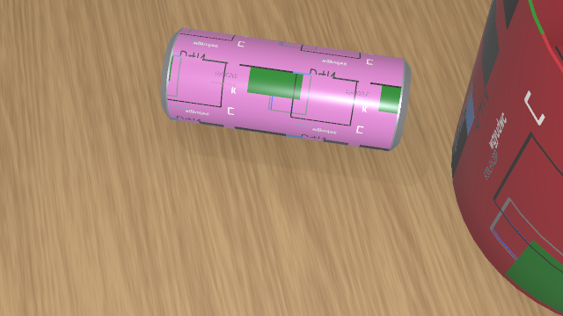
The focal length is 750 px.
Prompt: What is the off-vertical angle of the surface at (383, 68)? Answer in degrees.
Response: 72 degrees

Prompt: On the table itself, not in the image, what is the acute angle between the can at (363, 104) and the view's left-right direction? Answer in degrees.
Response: 9 degrees

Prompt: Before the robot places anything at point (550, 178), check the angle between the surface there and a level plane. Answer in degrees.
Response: 85 degrees

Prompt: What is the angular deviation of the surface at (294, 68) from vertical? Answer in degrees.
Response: 88 degrees

